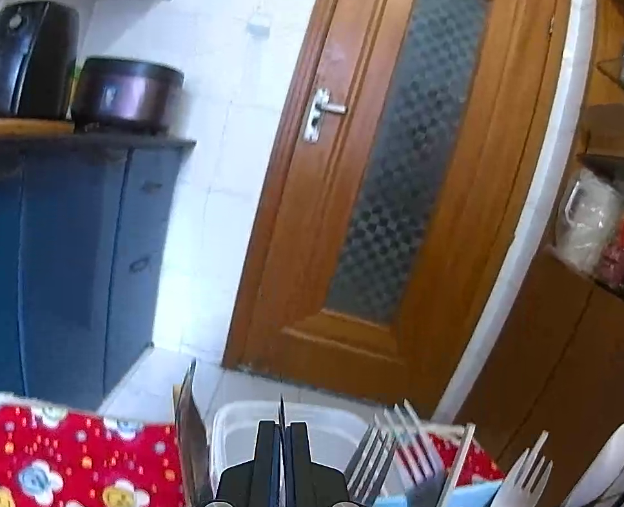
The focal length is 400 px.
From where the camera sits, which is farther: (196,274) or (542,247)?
(196,274)

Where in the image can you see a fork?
(282, 406)

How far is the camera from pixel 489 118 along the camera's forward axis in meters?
1.218

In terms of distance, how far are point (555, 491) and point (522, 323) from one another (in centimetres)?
55.2

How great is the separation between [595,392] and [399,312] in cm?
76.2

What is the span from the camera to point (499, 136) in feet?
4.032

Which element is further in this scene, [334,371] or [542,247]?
[334,371]

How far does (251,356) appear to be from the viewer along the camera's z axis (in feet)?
4.712

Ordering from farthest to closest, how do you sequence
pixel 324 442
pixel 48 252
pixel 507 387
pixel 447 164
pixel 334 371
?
pixel 334 371, pixel 447 164, pixel 507 387, pixel 48 252, pixel 324 442

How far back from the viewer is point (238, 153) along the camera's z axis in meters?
1.270

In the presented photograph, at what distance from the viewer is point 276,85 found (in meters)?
1.216

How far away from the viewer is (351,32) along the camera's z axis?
1165mm

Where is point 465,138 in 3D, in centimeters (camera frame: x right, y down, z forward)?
(51.3, -40.2, 124.1)

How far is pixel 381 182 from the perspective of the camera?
129.2cm

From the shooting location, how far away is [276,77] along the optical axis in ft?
3.969

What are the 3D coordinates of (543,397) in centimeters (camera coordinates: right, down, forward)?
(64.1, 35.8, 90.5)

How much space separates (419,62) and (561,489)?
4.255 ft

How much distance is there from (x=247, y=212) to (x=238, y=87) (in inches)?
16.78
